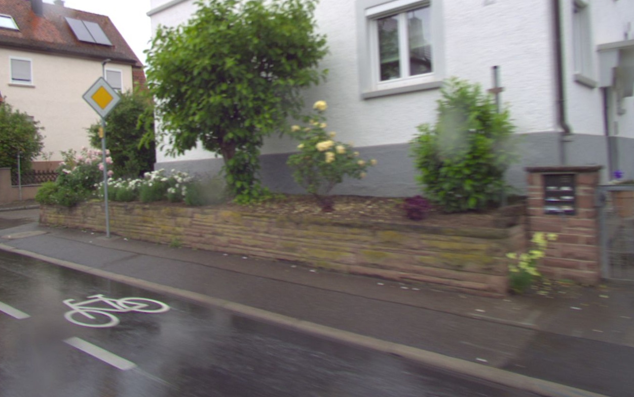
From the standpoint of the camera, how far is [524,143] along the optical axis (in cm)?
623

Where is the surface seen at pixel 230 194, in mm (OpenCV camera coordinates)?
(-1500, -65, 8680)

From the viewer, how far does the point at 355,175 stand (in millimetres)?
7493

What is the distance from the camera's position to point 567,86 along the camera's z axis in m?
7.49

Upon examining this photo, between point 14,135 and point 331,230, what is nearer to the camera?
point 331,230

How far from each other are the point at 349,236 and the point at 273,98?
2764 millimetres

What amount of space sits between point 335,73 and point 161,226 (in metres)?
4.05

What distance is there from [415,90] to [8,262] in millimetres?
18673

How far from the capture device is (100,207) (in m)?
10.0

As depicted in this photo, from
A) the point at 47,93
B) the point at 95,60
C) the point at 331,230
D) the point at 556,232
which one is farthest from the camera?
the point at 95,60

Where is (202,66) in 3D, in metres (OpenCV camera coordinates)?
(-1.82, -2.03, 7.80)

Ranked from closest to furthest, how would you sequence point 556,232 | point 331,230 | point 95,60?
point 556,232, point 331,230, point 95,60

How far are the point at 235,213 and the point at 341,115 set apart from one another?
266cm

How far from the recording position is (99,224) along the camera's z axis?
395 inches

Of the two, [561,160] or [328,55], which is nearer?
[561,160]

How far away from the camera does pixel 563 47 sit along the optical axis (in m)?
7.47

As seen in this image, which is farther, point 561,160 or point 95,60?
point 95,60

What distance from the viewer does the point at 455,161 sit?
6.08m

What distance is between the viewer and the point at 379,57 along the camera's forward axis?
8.56 m

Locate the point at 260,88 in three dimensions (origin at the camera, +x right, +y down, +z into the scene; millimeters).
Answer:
(-916, -1723, 7983)

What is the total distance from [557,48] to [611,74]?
298cm

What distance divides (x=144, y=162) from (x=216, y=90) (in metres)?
6.32

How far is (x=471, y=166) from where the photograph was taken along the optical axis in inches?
238
